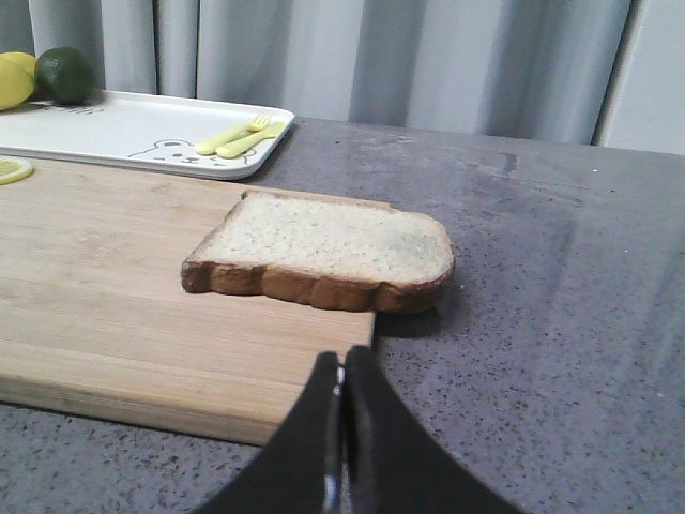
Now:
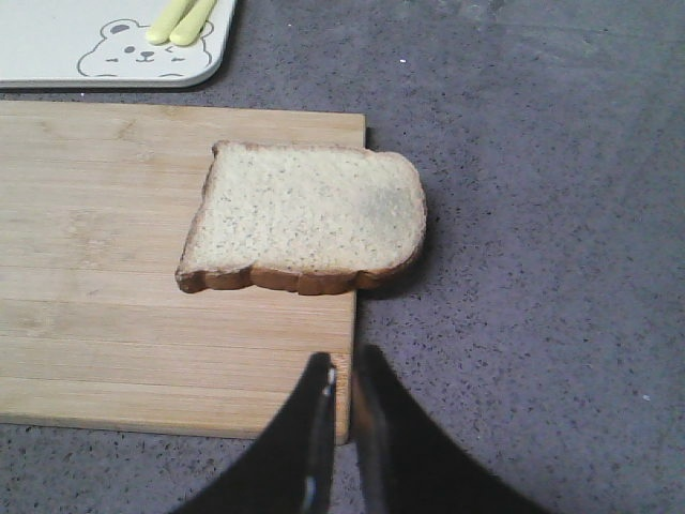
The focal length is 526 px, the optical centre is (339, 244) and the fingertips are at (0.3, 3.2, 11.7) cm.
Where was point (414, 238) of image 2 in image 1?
[442, 267]
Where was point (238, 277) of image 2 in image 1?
[248, 278]
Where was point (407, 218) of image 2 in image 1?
[433, 254]
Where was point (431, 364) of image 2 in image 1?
[460, 398]
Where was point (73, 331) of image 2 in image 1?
[51, 306]
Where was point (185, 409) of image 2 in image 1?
[159, 383]
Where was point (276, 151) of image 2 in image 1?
[304, 201]
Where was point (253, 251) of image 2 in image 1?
[269, 256]
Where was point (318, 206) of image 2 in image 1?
[342, 236]
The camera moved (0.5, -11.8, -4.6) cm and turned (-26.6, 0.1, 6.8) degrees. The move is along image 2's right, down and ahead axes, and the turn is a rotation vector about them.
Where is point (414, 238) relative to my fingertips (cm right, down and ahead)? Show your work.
Match in image 1: (442, 267)
Lens distortion: small
With the camera's turn undone = (442, 267) rotated by (26.6, -0.1, -6.8) degrees = (438, -5)
Shift in y = -5 - 238 = -243 px
Pixels from centre = -5 - 244 = -249 px
Depth = (focal length · move down - pixels from centre · move ahead) / shift = (526 · (-11.8) - (-249) · (-4.6)) / (-243) = (-6206.8 - 1145.4) / (-243) = -7352.2 / (-243) = 30.3 cm
Right of the camera = (x - centre x) · depth / focal length = (414 - 339) · 30.3 / 526 = 4.3 cm
Down from the camera = (y - centre y) · depth / focal length = (238 - 244) · 30.3 / 526 = -0.3 cm
Offset = (right, down, depth) - fingertips = (4.3, -0.3, 30.3) - (0.3, 3.2, 11.7) = (4.0, -3.5, 18.6) cm
Would closing now pinch that exact spot? no
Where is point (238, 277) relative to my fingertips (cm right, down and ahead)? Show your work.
Match in image 1: (248, 278)
Lens distortion: small
With the camera's turn undone = (248, 278) rotated by (26.6, -0.1, -6.8) degrees = (229, 35)
Shift in y = 35 - 277 = -242 px
Pixels from centre = 35 - 244 = -209 px
Depth = (focal length · move down - pixels from centre · move ahead) / shift = (526 · (-11.8) - (-209) · (-4.6)) / (-242) = (-6206.8 - 961.4) / (-242) = -7168.2 / (-242) = 29.6 cm
Right of the camera = (x - centre x) · depth / focal length = (238 - 339) · 29.6 / 526 = -5.7 cm
Down from the camera = (y - centre y) · depth / focal length = (277 - 244) · 29.6 / 526 = 1.9 cm
Offset = (right, down, depth) - fingertips = (-5.7, 1.9, 29.6) - (0.3, 3.2, 11.7) = (-6.0, -1.3, 17.9) cm
Would closing now pinch that exact spot? no
